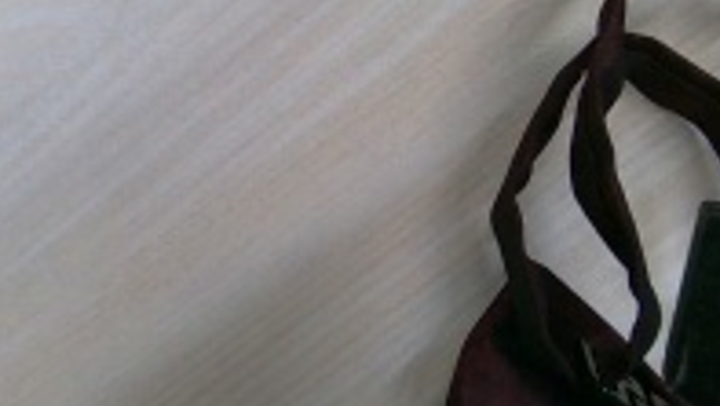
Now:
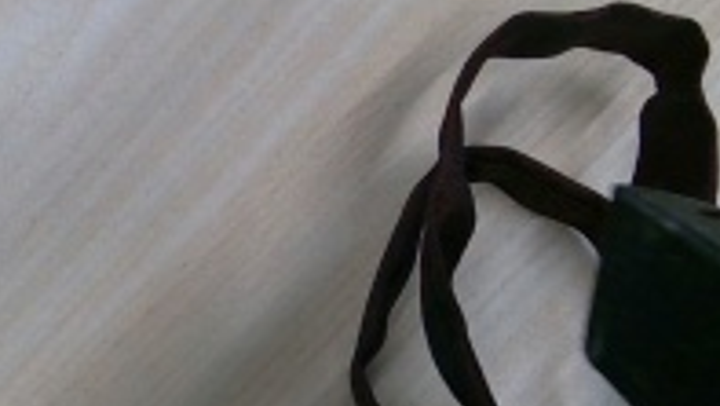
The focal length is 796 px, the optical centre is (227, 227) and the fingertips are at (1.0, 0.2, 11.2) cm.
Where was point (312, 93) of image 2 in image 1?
out of view
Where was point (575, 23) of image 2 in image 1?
out of view
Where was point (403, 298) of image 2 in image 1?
[553, 145]
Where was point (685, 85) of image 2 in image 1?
out of view
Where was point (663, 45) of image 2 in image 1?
out of view
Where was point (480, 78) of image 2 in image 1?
out of view
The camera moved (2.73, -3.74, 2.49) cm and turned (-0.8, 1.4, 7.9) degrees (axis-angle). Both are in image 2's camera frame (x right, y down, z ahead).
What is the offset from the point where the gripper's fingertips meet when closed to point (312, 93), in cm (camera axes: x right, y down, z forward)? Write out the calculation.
In image 1: out of view, so can't triangulate
Depth ≈ 14.7 cm
Right of the camera = (x - centre x) · depth / focal length = (312 - 227) · 14.7 / 796 = 1.6 cm
Down from the camera = (y - centre y) · depth / focal length = (93 - 227) · 14.7 / 796 = -2.5 cm
Offset = (right, down, depth) - fingertips = (1.6, -2.5, 14.7) - (1.0, 0.2, 11.2) = (0.6, -2.7, 3.5) cm
Would the fingertips close on that exact spot? no
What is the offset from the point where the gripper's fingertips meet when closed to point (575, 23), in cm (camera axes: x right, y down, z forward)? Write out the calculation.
In image 1: out of view, so can't triangulate
Depth ≈ 14.0 cm
Right of the camera = (x - centre x) · depth / focal length = (575 - 227) · 14.0 / 796 = 6.1 cm
Down from the camera = (y - centre y) · depth / focal length = (23 - 227) · 14.0 / 796 = -3.6 cm
Offset = (right, down, depth) - fingertips = (6.1, -3.6, 14.0) - (1.0, 0.2, 11.2) = (5.1, -3.8, 2.8) cm
Would the fingertips close on that exact spot? no
